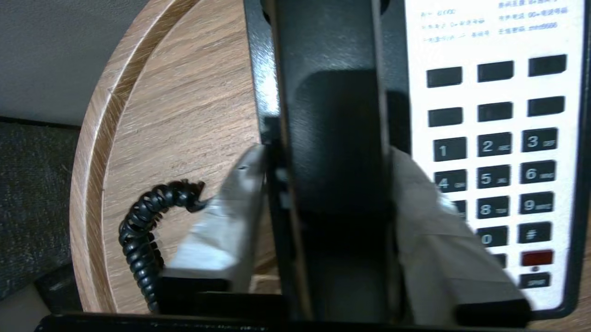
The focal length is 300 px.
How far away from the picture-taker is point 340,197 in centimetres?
9.2

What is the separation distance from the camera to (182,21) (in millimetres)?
189

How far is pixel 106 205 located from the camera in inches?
7.75

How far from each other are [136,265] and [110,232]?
0.106ft

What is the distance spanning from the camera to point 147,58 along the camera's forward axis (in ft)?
0.626

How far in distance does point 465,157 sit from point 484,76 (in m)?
0.038

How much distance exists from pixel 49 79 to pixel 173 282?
0.519 metres

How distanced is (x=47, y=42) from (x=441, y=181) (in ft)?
1.460

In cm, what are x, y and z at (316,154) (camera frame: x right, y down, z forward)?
(0.6, -0.5, 9.1)

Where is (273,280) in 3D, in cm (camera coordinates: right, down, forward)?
(-1.4, 6.2, 16.9)

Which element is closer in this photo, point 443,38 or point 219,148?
point 443,38

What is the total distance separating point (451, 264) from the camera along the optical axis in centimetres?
6.3

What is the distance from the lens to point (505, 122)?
14.0 centimetres

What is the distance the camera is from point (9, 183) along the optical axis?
1.455 feet

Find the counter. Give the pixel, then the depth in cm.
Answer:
(184, 106), 19.3 cm

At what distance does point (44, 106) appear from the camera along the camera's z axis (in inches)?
19.80

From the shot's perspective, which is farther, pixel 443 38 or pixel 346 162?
pixel 443 38
